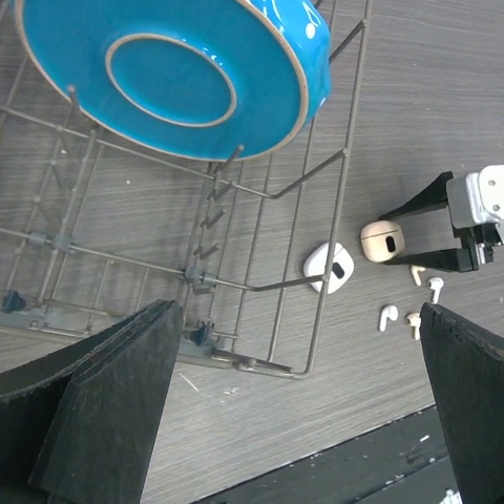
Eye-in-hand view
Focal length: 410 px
If the gripper were to line up with the white earbud at <390, 312>, would it shift left or right?
(1) left
(2) right
(2)

How much more forward travel do the fingers need to be level with the white earbud at <390, 312>?
(1) 11.7 inches
(2) 6.5 inches
(2)

